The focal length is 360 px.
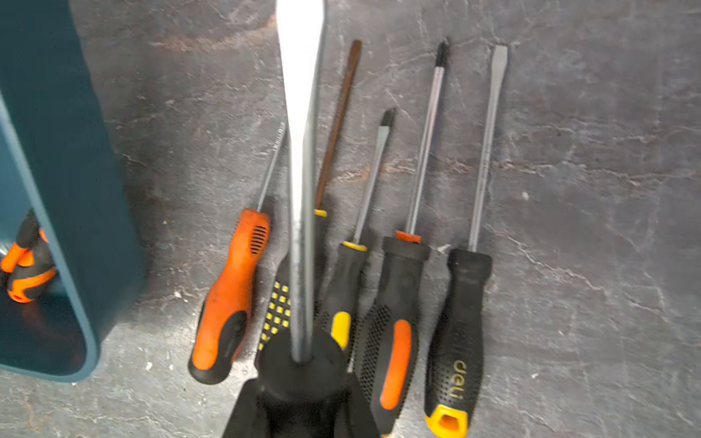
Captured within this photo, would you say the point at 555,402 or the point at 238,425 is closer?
the point at 238,425

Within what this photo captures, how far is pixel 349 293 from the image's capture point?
19.8 cm

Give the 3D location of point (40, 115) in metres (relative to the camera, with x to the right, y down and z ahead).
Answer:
(-0.130, -0.040, 0.129)

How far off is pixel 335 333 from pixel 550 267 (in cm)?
11.4

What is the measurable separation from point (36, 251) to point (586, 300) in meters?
0.32

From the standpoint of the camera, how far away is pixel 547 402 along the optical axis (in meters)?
0.20

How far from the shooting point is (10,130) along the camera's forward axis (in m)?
0.12

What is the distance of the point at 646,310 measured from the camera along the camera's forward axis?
0.19m

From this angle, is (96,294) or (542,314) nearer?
(96,294)

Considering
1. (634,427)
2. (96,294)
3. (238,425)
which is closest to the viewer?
(238,425)

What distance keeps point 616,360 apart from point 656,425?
3.0 cm

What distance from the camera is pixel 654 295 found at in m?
0.19

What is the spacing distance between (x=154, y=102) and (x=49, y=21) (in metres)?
0.10

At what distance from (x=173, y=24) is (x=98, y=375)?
24.9 cm

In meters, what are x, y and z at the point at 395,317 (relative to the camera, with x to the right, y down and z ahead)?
(0.021, 0.046, 0.187)

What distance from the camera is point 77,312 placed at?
0.16m

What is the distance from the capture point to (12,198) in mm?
217

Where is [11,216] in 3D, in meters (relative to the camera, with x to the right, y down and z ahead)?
(-0.246, -0.001, 0.223)

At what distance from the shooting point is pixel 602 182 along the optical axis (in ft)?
0.64

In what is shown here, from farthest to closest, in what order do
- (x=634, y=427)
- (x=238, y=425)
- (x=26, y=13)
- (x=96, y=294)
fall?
(x=634, y=427) → (x=96, y=294) → (x=26, y=13) → (x=238, y=425)

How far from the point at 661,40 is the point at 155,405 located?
0.35m

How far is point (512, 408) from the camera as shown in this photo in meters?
0.20

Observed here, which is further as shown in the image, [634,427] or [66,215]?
[634,427]
